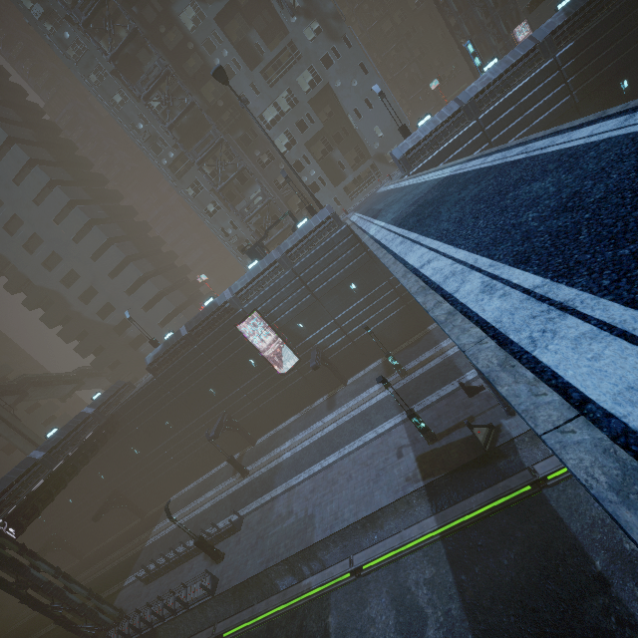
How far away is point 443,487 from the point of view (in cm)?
1647

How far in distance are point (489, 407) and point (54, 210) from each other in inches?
2055

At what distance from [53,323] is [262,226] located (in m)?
34.1

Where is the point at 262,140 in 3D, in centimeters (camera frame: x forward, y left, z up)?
(3716, 656, 2084)

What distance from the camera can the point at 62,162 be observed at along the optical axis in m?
44.1

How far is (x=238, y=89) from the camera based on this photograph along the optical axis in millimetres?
35531

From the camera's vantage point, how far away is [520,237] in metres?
4.38

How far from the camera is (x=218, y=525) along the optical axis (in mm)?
26359

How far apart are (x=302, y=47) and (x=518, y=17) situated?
23605 millimetres

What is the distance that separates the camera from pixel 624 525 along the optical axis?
4.87 ft

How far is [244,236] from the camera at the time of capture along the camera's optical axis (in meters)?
41.0

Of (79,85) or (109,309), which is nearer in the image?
(109,309)

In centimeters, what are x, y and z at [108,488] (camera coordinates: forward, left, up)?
(3725, 2462, -1985)

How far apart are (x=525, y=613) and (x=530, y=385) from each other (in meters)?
14.6

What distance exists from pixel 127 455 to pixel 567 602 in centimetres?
3932

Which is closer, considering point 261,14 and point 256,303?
point 256,303

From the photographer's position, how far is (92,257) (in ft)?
140

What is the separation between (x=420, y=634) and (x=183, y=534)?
23.9 metres

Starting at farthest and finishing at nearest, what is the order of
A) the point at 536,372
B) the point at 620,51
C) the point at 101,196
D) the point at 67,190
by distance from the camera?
the point at 101,196 → the point at 67,190 → the point at 620,51 → the point at 536,372

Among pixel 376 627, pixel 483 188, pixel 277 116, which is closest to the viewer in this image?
pixel 483 188

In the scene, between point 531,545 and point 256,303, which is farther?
point 256,303

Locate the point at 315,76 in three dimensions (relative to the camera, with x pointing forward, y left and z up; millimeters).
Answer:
(35031, 383, 26657)

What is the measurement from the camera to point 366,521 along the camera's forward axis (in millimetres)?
17656
